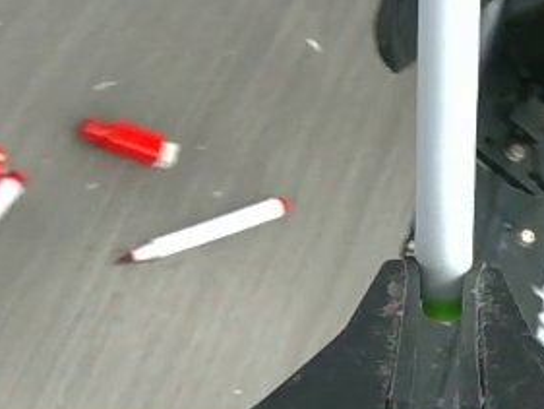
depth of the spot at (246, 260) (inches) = 16.2
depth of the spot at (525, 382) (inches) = 3.4
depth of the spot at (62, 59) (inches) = 15.4
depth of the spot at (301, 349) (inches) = 16.2
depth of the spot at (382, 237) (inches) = 17.9
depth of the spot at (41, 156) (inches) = 14.8
